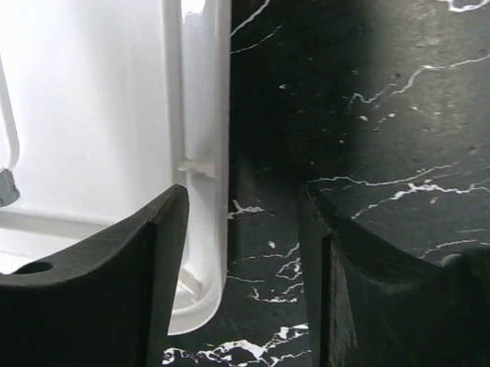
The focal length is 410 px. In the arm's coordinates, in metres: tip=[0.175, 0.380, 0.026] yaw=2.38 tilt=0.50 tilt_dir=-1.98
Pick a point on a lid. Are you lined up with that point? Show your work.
Lid: pixel (42, 112)
Where the gripper would land: (245, 181)
Offset right in the image ≈ -0.078 m
Offset up in the image ≈ 0.025 m
Image right, in the arm's axes = (cos(yaw), sin(yaw)) = (cos(2.38), sin(2.38)) = (-0.724, 0.690)
Image up, in the arm's axes = (-sin(yaw), cos(yaw)) = (-0.690, -0.724)
Move = offset right · image right + offset up · image up = -0.078 · (-0.724, 0.690) + 0.025 · (-0.690, -0.724) = (0.039, -0.072) m
Target = tip + move = (0.175, 0.380) + (0.039, -0.072) = (0.214, 0.308) m
Distance to move = √(0.039² + (-0.072)²) = 0.082 m
Lined up (within 0.02 m)? 0.082 ≥ 0.02, so no
